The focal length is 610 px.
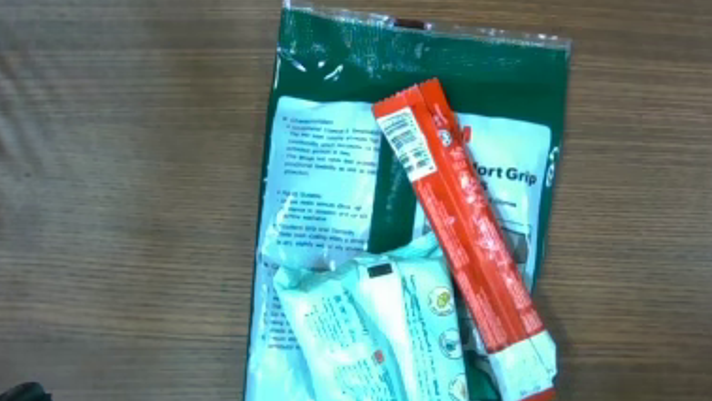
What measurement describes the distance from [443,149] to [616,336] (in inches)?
5.11

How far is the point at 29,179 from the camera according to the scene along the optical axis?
0.986 ft

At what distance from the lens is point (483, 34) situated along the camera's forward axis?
0.290m

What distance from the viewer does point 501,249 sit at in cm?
26.5

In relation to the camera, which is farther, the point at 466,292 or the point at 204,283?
the point at 204,283

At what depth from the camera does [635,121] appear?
297mm

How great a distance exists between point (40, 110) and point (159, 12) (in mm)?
73

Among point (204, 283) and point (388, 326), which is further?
point (204, 283)

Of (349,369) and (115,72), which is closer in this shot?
(349,369)

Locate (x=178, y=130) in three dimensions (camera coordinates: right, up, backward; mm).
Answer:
(-84, 33, -300)

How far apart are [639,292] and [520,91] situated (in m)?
0.117

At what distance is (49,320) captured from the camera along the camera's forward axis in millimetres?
298

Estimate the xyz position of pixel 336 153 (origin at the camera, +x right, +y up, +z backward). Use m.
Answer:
(-0.008, 0.021, -0.283)

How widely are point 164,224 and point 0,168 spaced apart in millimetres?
81

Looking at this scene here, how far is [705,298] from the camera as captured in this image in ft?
0.964

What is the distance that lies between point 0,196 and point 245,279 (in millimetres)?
122

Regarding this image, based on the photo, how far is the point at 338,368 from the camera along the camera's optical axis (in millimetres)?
252

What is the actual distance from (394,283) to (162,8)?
17.3 cm

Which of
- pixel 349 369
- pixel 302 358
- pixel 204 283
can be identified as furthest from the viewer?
pixel 204 283

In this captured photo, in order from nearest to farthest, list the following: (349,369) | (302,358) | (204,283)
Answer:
(349,369) → (302,358) → (204,283)

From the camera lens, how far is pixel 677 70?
29.8 centimetres

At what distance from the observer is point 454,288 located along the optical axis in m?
0.272

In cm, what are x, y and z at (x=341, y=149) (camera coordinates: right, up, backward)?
(-0.6, 2.3, -28.3)
